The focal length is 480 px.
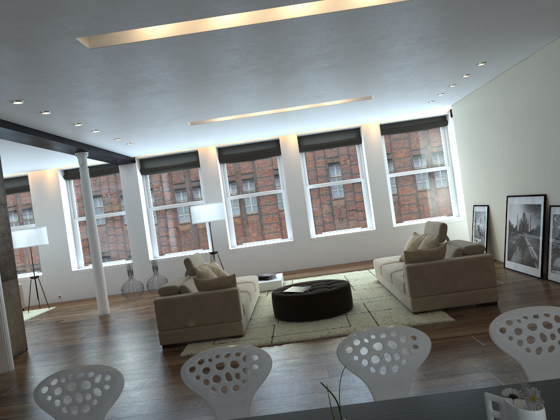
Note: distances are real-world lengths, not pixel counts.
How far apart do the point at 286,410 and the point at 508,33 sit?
15.0ft

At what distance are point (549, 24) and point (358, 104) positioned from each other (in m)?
3.43

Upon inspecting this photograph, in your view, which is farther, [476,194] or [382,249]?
[382,249]

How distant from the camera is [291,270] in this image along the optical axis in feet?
35.6

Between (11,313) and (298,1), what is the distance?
17.6 feet

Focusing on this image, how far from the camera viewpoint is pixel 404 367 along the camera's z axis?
86.7 inches

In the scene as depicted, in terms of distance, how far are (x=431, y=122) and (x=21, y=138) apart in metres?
8.27

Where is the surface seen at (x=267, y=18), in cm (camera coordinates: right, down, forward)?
(-11, -159, 403)

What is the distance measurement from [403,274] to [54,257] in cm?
837

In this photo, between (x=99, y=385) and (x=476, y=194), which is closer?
(x=99, y=385)

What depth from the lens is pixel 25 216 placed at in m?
11.4

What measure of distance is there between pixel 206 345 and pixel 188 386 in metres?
3.34

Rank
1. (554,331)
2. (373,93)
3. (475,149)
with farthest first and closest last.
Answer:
(475,149) → (373,93) → (554,331)

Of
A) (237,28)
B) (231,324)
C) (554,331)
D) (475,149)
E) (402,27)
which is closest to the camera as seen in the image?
(554,331)

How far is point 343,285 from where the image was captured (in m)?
6.17

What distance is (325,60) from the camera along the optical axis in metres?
5.37

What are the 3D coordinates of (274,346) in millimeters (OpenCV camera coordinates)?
(-55, 1449, 5131)

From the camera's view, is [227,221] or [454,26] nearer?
[454,26]

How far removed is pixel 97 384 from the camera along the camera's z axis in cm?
225

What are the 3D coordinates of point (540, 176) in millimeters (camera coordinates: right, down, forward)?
(3556, -460, 6632)

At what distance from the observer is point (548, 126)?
6.24m

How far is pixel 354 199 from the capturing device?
1111cm

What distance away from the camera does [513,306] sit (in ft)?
17.8
